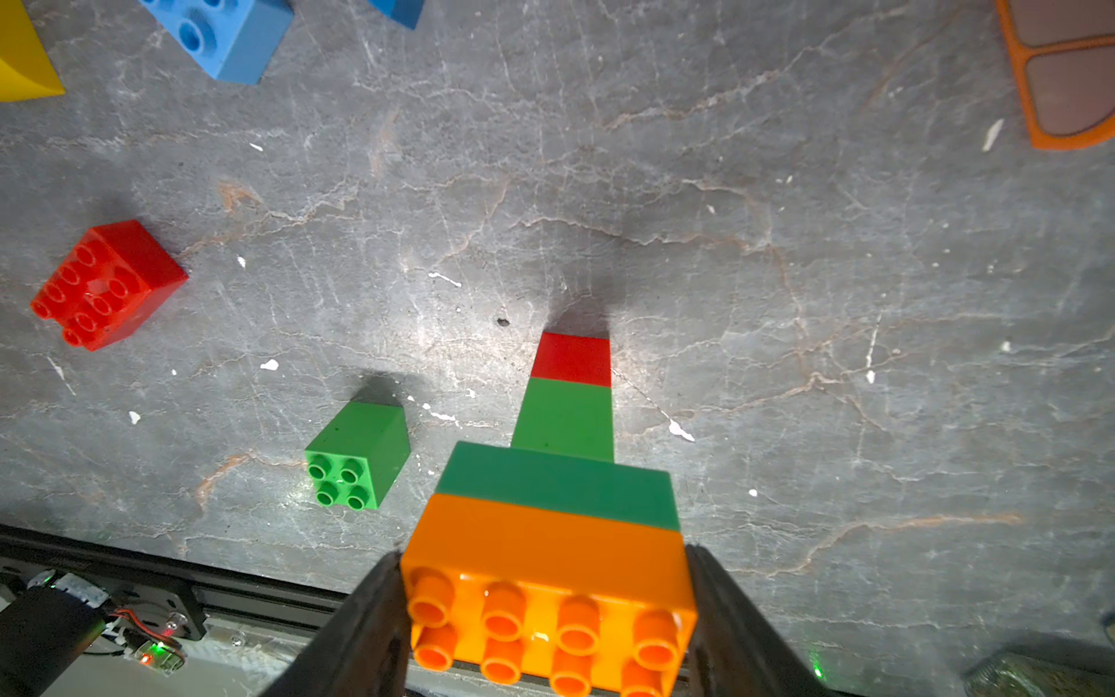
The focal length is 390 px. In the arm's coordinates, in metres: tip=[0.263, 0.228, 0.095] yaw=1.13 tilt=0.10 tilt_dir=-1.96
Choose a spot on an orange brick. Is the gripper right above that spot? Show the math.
Orange brick: at (546, 543)
Where the gripper would land: (548, 570)
Gap right in the picture ~ -0.001 m
Gap up in the picture ~ 0.011 m
Picture right, in the arm's axes = (cos(yaw), sin(yaw)) = (cos(1.13), sin(1.13)) = (0.427, 0.904)
Picture up, in the arm's axes = (-sin(yaw), cos(yaw)) = (-0.904, 0.427)
Move = gap right * picture right + gap up * picture up = -0.001 * (0.427, 0.904) + 0.011 * (-0.904, 0.427) = (-0.010, 0.004) m
Target = tip + move = (0.263, 0.228) + (-0.010, 0.004) = (0.253, 0.232) m
Distance to move = sqrt((-0.010)**2 + 0.004**2) = 0.011 m
Lined up (within 0.02 m)? 0.011 < 0.02, so yes
